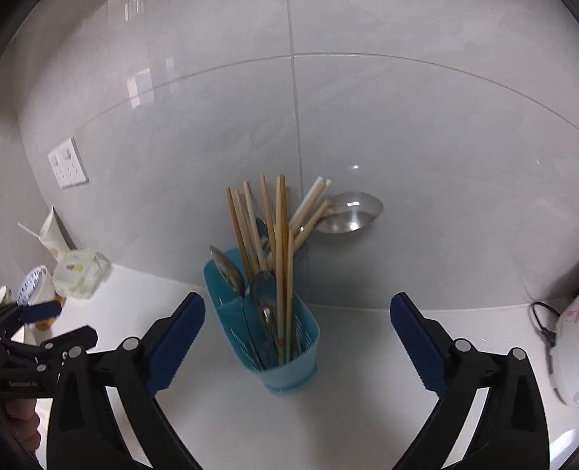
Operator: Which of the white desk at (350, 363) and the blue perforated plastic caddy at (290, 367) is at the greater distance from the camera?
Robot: The white desk is farther.
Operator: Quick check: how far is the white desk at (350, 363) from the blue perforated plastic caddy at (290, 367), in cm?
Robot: Looks like 14.6 centimeters.
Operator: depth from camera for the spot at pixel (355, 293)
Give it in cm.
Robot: It's about 32.0 centimeters away.
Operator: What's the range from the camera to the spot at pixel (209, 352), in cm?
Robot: It's about 31.0 centimeters away.
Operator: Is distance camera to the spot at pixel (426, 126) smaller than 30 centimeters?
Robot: yes
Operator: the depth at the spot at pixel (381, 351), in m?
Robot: 0.287 meters, roughly.
